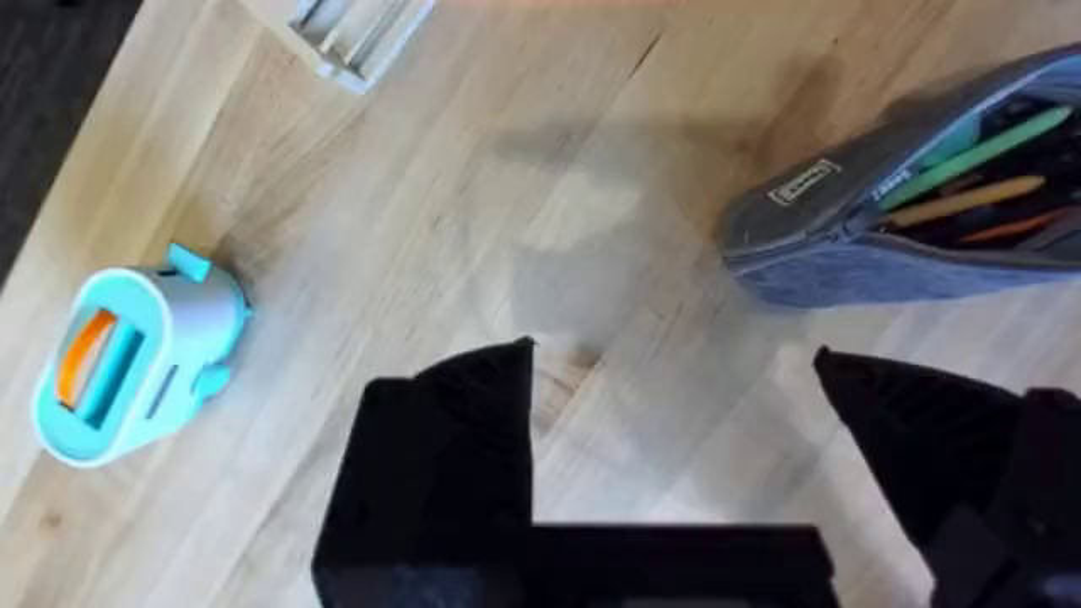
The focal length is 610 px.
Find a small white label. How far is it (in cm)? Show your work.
Position in the image: (786, 195)
Edge pixels: (776, 201), (834, 163)
Size in pixels = sqrt((834 - 776)^2 + (201 - 163)^2) = 69 px
Actual size ≈ 3.8 cm
Depth = focal length * actual size / size in pixels = 610 * 3.8 / 69 = 33.6 cm
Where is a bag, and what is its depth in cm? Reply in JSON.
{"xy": [813, 252], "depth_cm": 32.5}
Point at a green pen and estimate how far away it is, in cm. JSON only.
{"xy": [1049, 119], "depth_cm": 33.1}
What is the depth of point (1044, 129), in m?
0.334
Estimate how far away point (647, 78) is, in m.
0.395
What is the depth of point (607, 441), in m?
0.435
